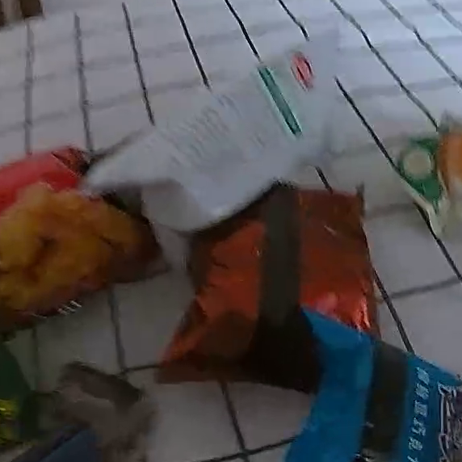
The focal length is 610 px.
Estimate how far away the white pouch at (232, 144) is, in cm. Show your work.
Physical size ≈ 4.7 cm
Edges: (201, 93), (262, 194)
Size in pixels = sqrt((262 - 201)^2 + (194 - 93)^2) = 118 px
Depth = focal length * physical size / size in pixels = 610 * 4.7 / 118 = 24.3 cm
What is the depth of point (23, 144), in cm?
32.4
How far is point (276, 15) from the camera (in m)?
0.41
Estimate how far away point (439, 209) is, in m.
0.27
